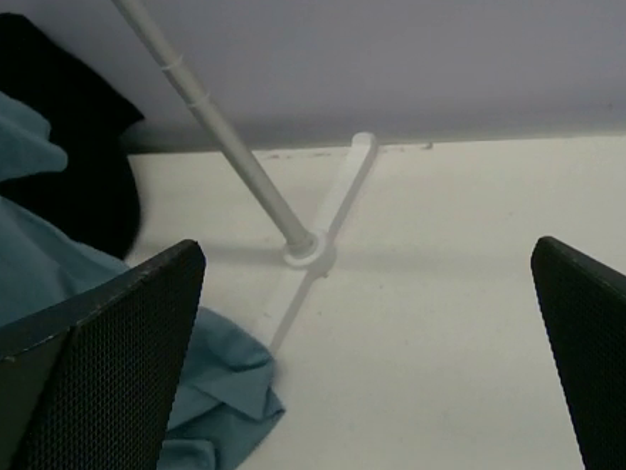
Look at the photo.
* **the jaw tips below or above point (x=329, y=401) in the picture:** Above
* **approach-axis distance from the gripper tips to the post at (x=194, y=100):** 278 mm
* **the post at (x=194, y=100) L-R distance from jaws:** Left: 156 mm
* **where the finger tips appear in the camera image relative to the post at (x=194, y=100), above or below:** Below
